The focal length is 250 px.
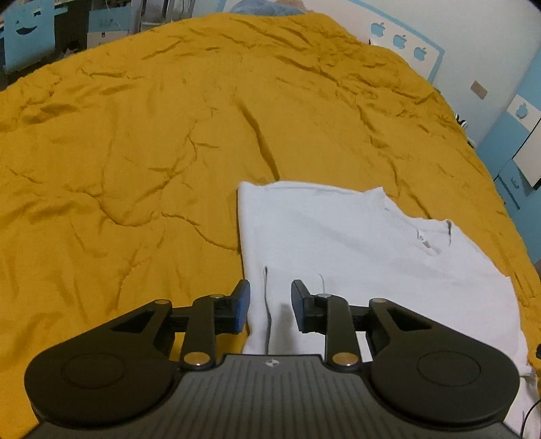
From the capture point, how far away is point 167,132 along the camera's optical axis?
11.70 inches

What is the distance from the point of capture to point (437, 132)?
0.763 meters

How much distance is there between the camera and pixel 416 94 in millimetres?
973

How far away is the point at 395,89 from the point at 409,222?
96.7cm

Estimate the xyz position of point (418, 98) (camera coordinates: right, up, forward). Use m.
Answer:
(0.735, 0.627, 0.971)

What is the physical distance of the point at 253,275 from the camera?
7.89 inches

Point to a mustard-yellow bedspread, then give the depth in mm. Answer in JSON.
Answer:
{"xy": [135, 151], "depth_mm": 259}

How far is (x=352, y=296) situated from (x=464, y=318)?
18.5 cm

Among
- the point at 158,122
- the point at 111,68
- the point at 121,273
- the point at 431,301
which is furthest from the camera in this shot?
the point at 111,68

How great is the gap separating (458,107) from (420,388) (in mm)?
2237

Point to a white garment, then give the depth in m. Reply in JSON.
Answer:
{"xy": [355, 253], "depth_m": 0.251}

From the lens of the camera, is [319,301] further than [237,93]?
No

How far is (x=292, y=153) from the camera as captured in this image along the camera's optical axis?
0.342 metres

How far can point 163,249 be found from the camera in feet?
0.652

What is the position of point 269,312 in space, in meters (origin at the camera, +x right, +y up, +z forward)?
(0.000, -0.066, 0.183)

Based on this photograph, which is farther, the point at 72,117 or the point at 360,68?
the point at 360,68

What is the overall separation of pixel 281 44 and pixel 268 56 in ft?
0.761

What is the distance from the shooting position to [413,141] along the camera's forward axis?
0.561 meters

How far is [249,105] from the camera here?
402mm
